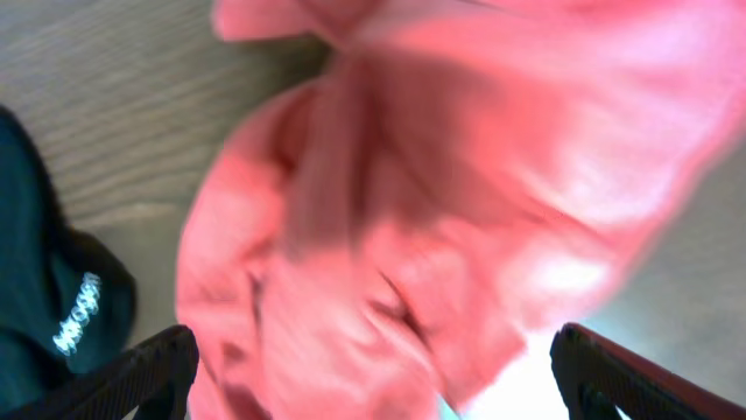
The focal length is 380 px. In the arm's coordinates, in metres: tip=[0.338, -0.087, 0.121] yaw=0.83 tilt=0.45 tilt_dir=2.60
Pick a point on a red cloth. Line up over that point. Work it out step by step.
Red cloth: at (441, 196)
Where the gripper would land: (394, 265)
Gap right in the image ≈ 0.027 m
Gap up in the image ≈ 0.041 m
Image right, in the arm's axes = (cos(yaw), sin(yaw)) = (cos(0.83), sin(0.83)) = (0.675, 0.738)
Image up, in the arm's axes = (-sin(yaw), cos(yaw)) = (-0.738, 0.675)
Move = gap right × image right + gap up × image up = 0.027 × (0.675, 0.738) + 0.041 × (-0.738, 0.675) = (-0.012, 0.048) m
Goal = tip + move = (0.338, -0.087) + (-0.012, 0.048) = (0.326, -0.039) m
Length of the move = √((-0.012)² + 0.048²) = 0.049 m
Lined up already (within 0.02 m)? 0.049 ≥ 0.02, so no
